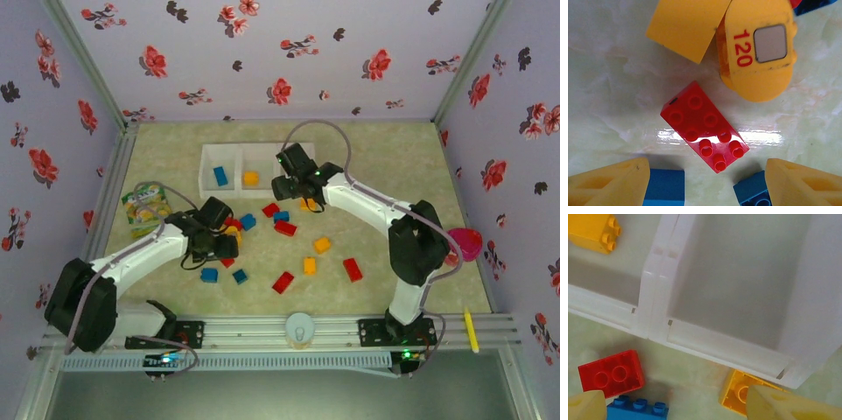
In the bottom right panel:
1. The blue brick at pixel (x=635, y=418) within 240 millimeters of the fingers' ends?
yes
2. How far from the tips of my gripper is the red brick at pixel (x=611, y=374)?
It measures 12.0 centimeters.
